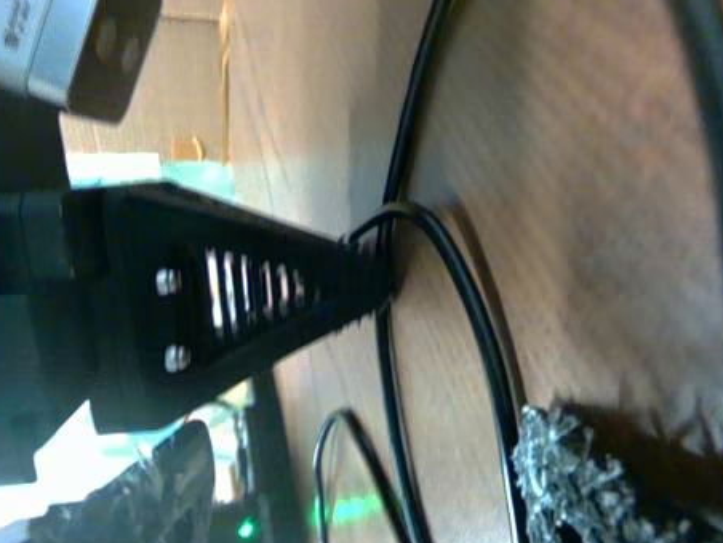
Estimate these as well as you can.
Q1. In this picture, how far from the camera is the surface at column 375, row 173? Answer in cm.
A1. 16.3

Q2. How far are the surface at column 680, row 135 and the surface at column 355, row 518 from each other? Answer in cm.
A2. 20.6

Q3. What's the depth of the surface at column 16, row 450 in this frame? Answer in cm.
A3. 11.1

